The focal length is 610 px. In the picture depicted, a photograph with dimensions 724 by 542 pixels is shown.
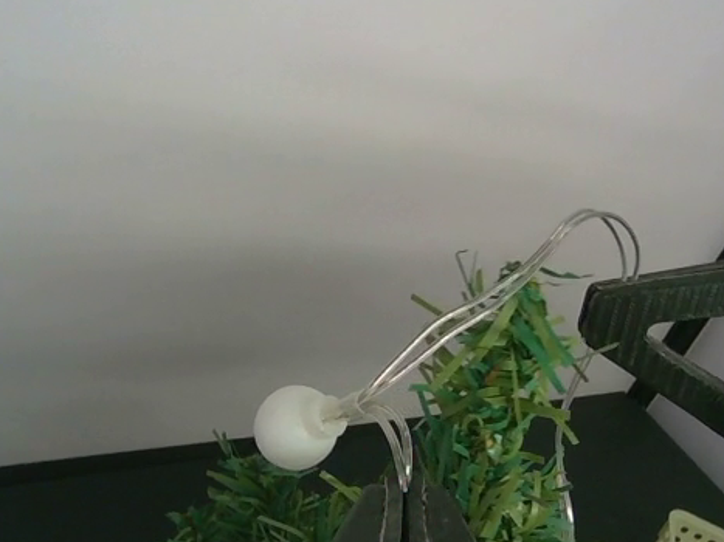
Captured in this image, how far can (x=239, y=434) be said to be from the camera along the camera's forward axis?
0.660 metres

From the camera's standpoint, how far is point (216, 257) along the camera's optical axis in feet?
1.715

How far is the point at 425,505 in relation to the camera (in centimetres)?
7.9

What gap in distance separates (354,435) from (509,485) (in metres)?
0.590

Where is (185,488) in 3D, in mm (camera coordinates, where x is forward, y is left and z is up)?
(582, 169, -209)

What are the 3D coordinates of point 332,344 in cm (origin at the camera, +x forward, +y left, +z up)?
(63.3, 3.0, -7.7)

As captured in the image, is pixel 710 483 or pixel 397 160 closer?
pixel 397 160

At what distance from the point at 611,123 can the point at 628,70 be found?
0.172ft

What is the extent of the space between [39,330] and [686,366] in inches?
19.34

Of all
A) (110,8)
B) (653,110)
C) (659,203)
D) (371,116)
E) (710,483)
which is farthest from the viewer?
(710,483)

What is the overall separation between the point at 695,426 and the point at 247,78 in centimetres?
80.5

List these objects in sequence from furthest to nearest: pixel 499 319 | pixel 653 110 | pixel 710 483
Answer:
1. pixel 710 483
2. pixel 653 110
3. pixel 499 319

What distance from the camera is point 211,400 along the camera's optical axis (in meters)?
0.616

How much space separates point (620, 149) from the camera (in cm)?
62.7

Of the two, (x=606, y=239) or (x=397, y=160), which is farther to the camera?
(x=606, y=239)

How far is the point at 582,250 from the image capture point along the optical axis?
2.295 ft

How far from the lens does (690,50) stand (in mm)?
586

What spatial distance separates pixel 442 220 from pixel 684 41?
11.47 inches

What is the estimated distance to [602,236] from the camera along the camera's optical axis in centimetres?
69.8

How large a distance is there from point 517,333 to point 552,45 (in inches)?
18.45

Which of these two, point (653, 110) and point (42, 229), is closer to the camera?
point (42, 229)

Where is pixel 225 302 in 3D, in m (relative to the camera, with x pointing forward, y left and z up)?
(0.553, 0.122, -0.029)

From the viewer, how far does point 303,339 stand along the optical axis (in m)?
0.614
